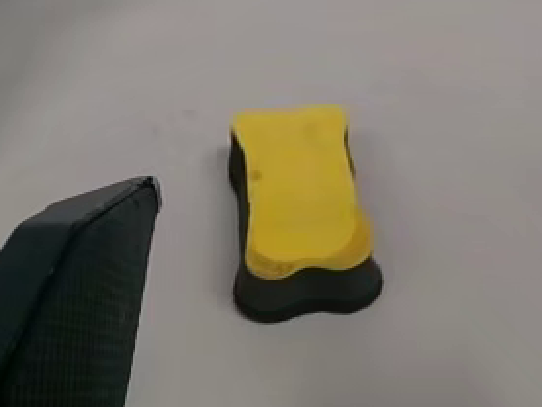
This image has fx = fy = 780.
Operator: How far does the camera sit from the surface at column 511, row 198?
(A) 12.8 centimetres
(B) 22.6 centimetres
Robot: (B)
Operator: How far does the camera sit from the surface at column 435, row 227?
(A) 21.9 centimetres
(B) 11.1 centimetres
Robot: (A)
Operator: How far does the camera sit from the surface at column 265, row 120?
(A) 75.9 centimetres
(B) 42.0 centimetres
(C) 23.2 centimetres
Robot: (C)
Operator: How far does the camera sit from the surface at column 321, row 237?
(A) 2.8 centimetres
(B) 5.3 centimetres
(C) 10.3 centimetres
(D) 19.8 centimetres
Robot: (D)
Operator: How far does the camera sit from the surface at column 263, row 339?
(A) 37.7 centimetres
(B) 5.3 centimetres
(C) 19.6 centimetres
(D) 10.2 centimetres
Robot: (C)
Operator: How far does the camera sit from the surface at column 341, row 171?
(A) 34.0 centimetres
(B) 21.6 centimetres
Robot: (B)
